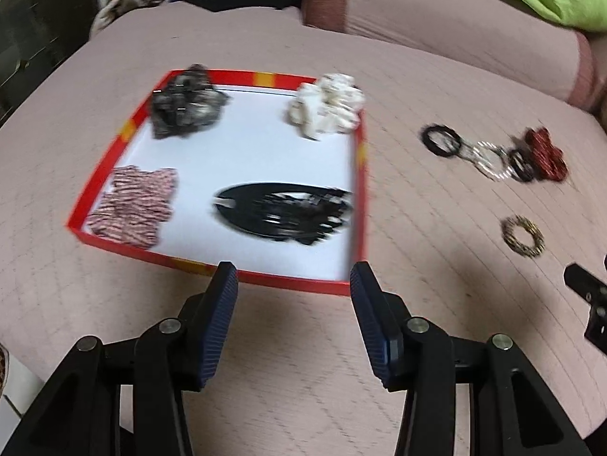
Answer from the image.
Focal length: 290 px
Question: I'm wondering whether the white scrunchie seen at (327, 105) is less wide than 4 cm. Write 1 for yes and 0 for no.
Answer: 0

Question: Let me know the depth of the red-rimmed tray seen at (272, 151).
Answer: 31.1 cm

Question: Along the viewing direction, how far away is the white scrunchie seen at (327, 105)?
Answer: 32.1 cm

